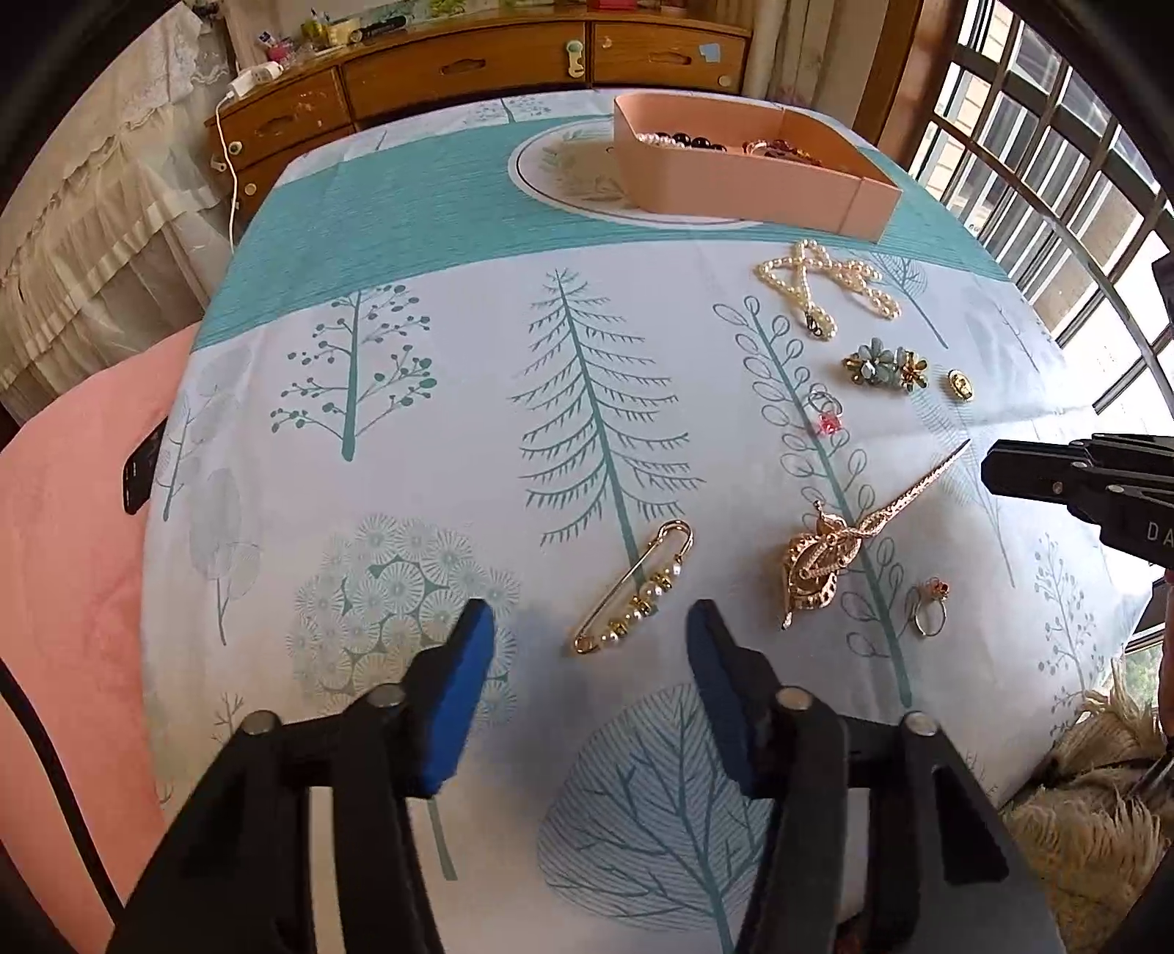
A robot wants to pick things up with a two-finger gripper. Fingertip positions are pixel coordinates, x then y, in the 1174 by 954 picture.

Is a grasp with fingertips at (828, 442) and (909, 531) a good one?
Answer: No

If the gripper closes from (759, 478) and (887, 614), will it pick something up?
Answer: Yes

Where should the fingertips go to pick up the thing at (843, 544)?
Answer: [[790, 497], [865, 583]]

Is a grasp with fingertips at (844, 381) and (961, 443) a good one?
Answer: No

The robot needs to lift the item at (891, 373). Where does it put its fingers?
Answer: [[821, 346], [941, 400]]

